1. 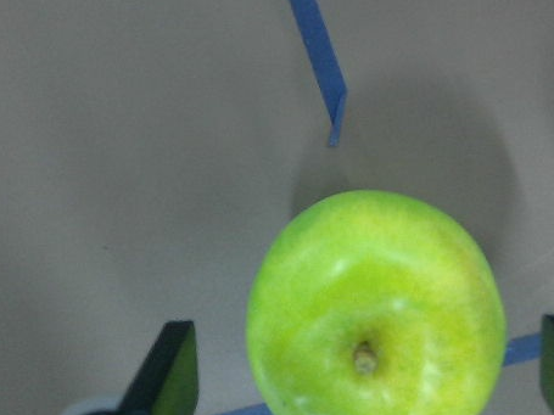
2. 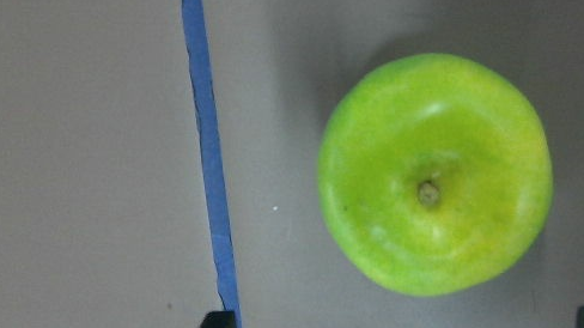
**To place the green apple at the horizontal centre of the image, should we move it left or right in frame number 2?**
Left

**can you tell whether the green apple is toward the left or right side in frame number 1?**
Right

